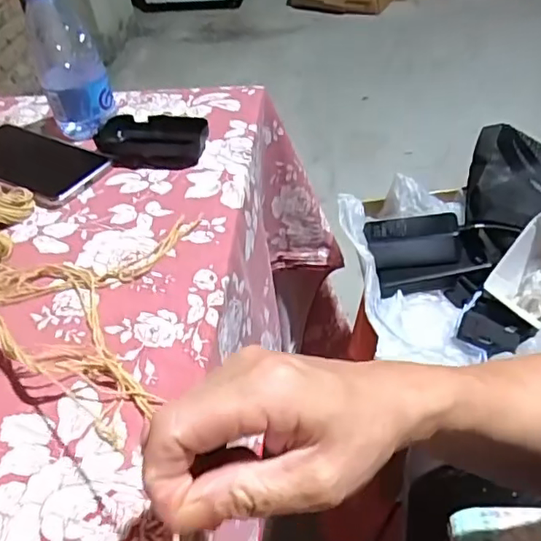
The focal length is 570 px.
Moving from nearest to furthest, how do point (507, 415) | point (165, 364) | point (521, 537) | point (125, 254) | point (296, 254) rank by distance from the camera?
point (507, 415), point (165, 364), point (125, 254), point (521, 537), point (296, 254)

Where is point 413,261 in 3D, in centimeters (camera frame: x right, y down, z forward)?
(19.8, -1.3, 77.1)

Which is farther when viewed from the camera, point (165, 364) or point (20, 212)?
point (20, 212)

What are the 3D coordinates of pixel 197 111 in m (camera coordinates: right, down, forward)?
(-0.082, -0.179, 0.632)

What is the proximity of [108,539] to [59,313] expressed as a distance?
177 mm

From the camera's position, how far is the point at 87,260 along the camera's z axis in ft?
1.546

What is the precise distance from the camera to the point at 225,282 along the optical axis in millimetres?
437

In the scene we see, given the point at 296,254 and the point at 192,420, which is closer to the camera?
the point at 192,420

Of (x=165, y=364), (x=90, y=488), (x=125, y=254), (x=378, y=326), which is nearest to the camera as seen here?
(x=90, y=488)

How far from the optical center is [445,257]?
0.762 metres

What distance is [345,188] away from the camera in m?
1.931

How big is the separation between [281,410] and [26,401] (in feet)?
0.749

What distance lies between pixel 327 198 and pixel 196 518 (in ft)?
5.652

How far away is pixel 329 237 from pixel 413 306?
0.150 meters

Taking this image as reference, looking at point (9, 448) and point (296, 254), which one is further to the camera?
point (296, 254)

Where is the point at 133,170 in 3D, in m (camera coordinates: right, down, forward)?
(-0.135, -0.099, 0.560)

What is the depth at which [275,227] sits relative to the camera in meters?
0.772

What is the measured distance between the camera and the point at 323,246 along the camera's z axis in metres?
0.802

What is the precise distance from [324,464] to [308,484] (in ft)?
0.033

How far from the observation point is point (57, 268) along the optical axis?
18.14 inches

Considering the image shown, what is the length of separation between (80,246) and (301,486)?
0.327 m

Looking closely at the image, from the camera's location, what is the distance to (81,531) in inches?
12.54

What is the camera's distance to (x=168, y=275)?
448 millimetres
